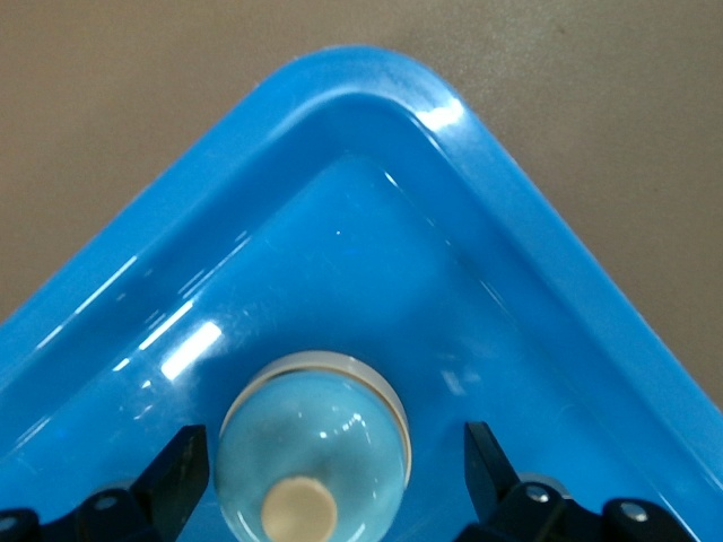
the spot at column 444, row 374/the spot at column 495, row 160 farther from lens:
the spot at column 444, row 374
real distance the spot at column 649, row 63 to the spot at column 86, row 207:
0.197 m
depth at the spot at column 123, row 203:
0.150 m
camera-nearest of the spot at column 86, row 207 and the spot at column 329, row 510:
the spot at column 329, row 510
